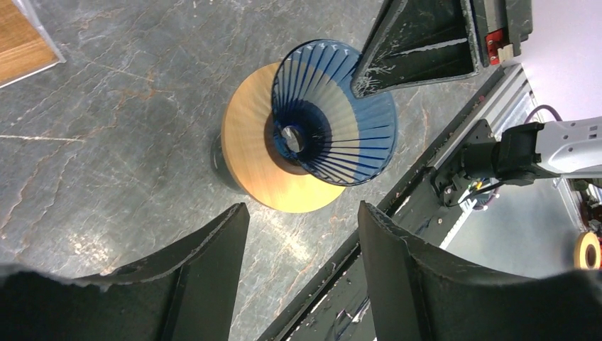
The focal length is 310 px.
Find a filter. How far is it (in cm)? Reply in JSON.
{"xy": [335, 129], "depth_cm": 24.9}
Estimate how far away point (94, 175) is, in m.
0.29
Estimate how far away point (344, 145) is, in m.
0.24
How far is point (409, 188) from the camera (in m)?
0.51
